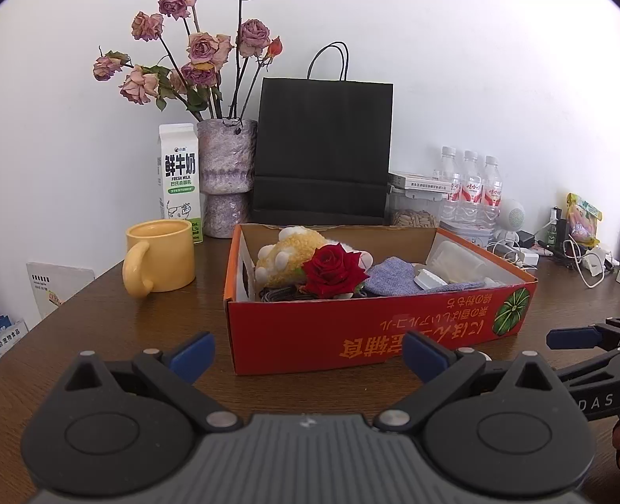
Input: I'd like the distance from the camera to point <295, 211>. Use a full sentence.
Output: Relative to the camera, point <295, 211> sits at a depth of 56.3cm.
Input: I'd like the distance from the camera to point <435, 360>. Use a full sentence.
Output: Relative to the camera, point <435, 360> sits at a depth of 10.0cm.
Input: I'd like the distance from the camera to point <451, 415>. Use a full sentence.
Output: Relative to the camera, point <451, 415> sits at a depth of 5.4cm.
